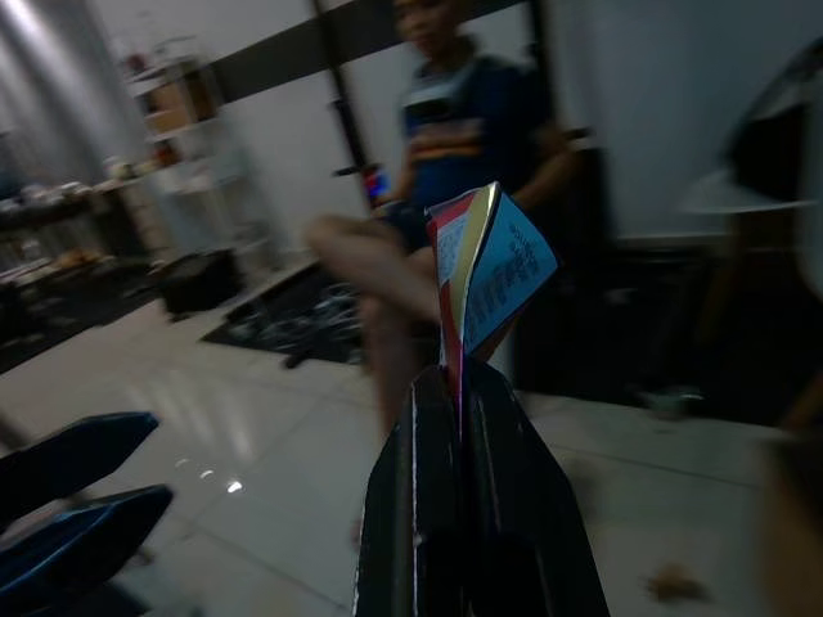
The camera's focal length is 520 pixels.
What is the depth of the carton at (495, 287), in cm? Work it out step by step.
Actual span ≈ 2.5 cm
Edge pixels: (439, 292), (544, 283)
Span in the image = √((544 − 439)² + (292 − 283)²) = 105 px
Distance from the camera = focal length × actual span ÷ span in the image = 520 × 2.5 ÷ 105 = 12.4 cm
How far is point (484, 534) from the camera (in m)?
0.066
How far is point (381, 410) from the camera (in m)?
1.163
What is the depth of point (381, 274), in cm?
105.0
